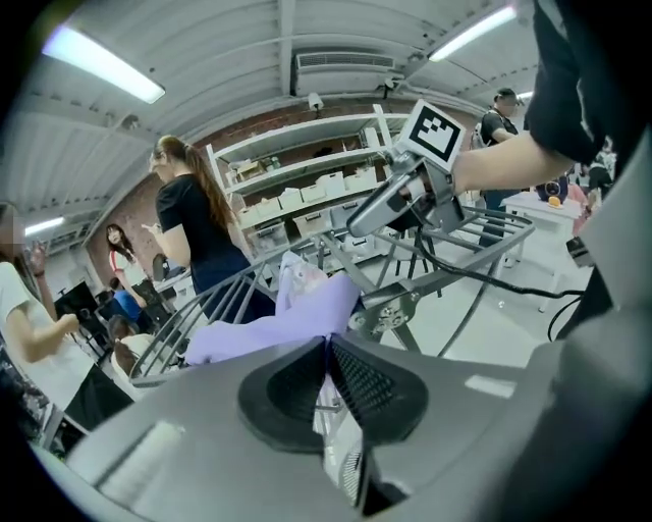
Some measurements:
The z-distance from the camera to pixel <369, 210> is 0.19 m.
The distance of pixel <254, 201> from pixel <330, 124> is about 1.42 m.
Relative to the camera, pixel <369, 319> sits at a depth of 0.16 m.
